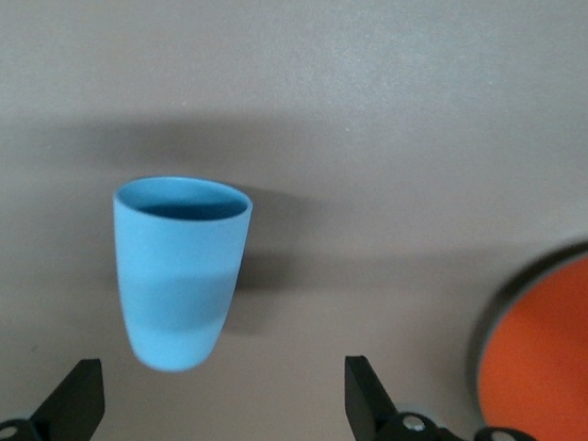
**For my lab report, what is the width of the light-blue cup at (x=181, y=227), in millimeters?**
69

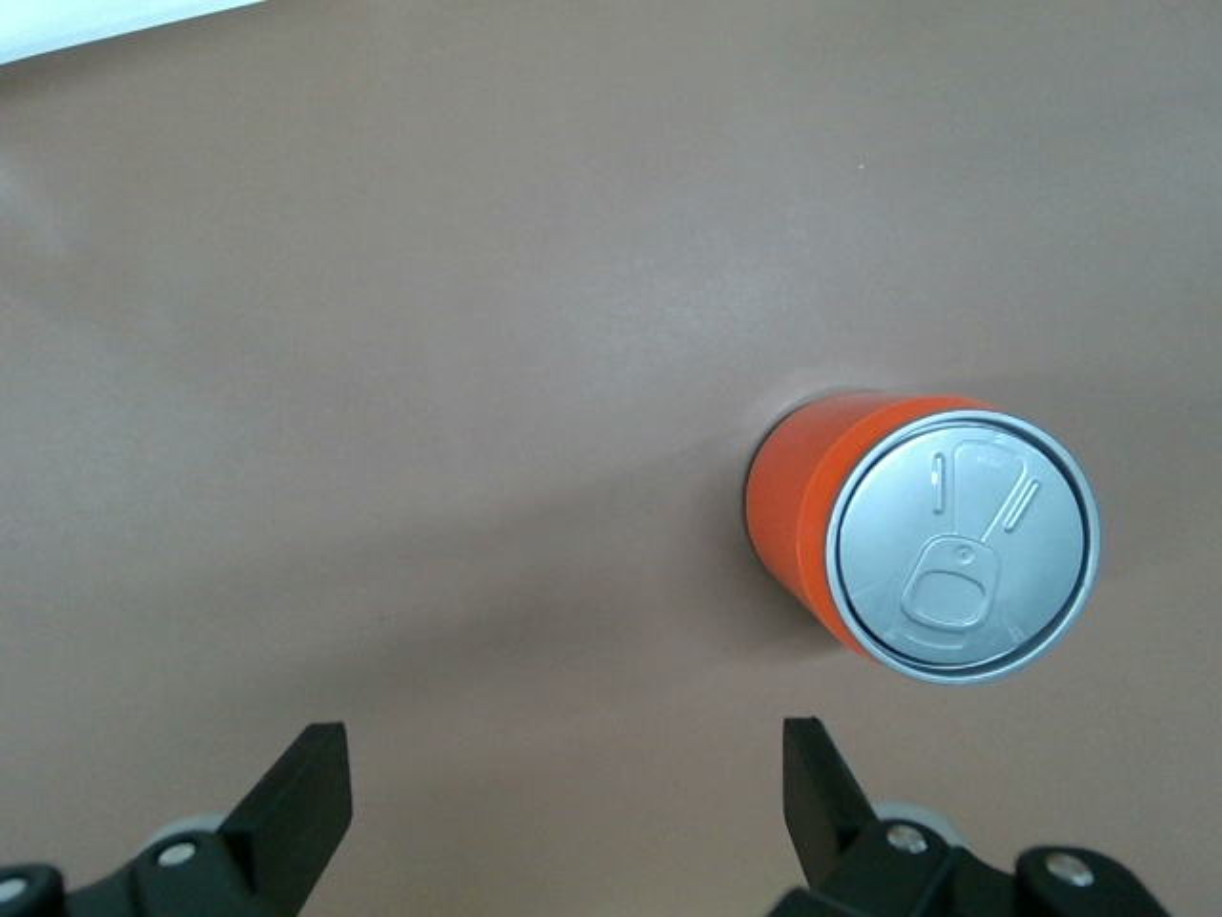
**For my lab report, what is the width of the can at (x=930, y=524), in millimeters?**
166

